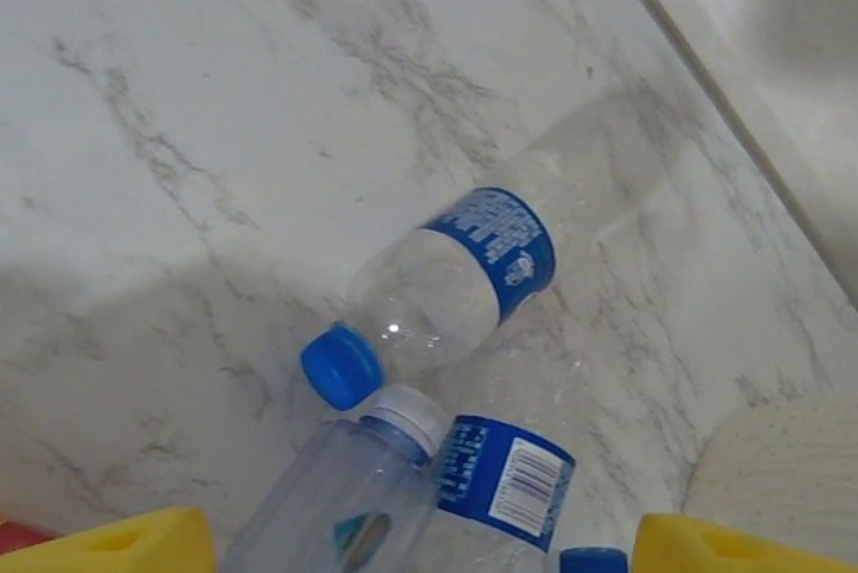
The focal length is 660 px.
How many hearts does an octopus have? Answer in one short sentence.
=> An octopus has three hearts.
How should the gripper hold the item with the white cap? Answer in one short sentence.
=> Grip it gently around the sides, since thin plastic can crumple if squeezed hard.
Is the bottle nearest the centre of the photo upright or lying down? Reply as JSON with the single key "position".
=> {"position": "lying down"}
Would you say the blue-labelled bottle at (461, 266) is left or right of the gripper?
=> Right.
In this picture, how far from the camera is the blue-labelled bottle at (461, 266)?
=> 26.5 centimeters.
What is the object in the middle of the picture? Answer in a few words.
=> A clear plastic bottle
